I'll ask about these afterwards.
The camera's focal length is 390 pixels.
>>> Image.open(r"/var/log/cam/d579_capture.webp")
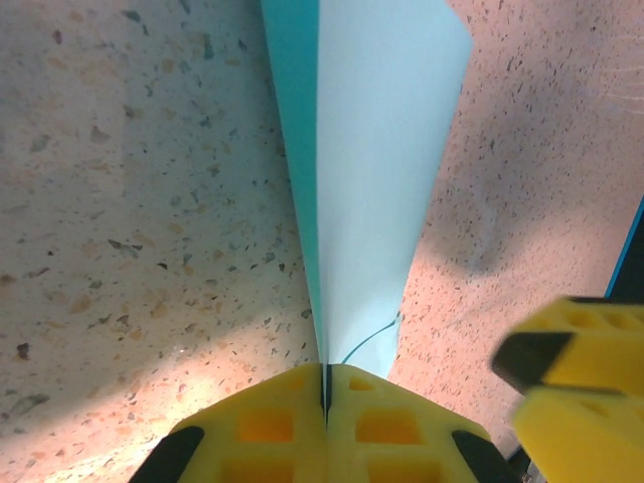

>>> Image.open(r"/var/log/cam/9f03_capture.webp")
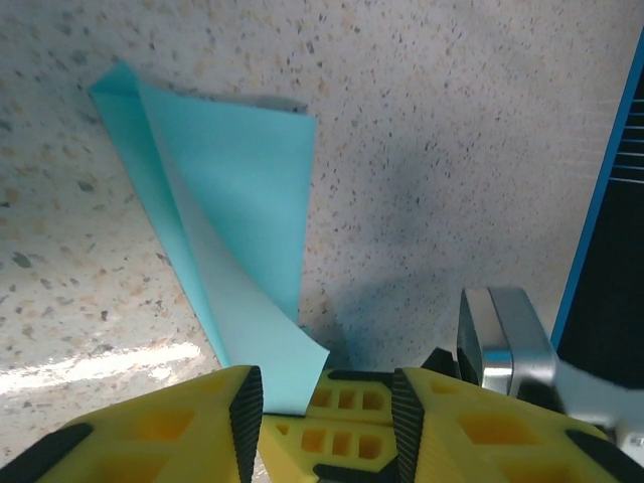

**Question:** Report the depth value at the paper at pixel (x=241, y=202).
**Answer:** The paper at pixel (x=241, y=202) sits about 152 mm away.

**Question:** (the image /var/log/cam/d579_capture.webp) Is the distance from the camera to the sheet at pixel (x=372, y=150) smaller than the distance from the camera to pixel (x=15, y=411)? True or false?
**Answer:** False.

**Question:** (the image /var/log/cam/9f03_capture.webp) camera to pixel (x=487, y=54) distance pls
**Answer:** Its depth is about 246 mm.

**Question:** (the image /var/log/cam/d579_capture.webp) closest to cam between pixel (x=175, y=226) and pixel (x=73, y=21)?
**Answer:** Should be pixel (x=73, y=21).

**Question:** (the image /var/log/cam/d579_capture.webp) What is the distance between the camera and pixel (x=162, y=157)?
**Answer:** Depth: 79 mm.

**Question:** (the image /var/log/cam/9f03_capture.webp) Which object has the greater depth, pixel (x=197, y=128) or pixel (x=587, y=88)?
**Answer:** That would be pixel (x=587, y=88).

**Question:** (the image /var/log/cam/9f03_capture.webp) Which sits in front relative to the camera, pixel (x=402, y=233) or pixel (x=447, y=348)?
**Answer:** Pretty sure it's pixel (x=402, y=233).

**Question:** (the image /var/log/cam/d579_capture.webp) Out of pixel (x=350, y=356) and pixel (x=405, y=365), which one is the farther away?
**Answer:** I'd go with pixel (x=405, y=365).

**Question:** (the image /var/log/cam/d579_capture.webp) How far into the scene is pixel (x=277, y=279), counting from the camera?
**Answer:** About 111 mm.

